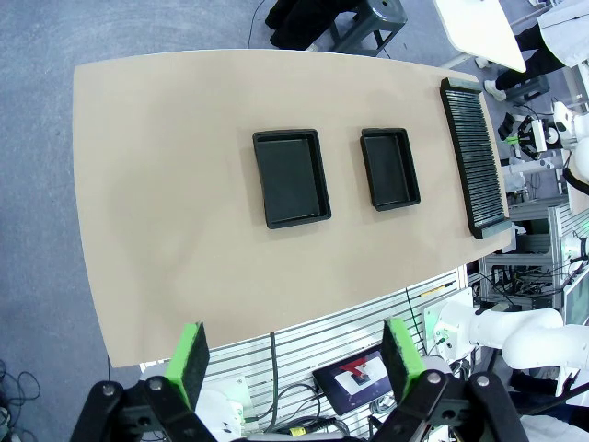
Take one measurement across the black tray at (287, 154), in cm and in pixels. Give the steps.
Physical span ≈ 18.8 cm
Opposite edges: (284, 131), (299, 223)
Span in the image = √((299 − 284)² + (223 − 131)²) = 93 px
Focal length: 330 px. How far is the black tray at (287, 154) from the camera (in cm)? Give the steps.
Depth = focal length × physical span / span in the image = 330 × 18.8 / 93 = 66.7 cm
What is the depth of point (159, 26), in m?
1.368
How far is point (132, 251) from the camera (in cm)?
54.8
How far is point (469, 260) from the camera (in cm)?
87.8
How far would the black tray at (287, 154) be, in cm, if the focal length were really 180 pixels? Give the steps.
Depth = focal length × physical span / span in the image = 180 × 18.8 / 93 = 36.4 cm
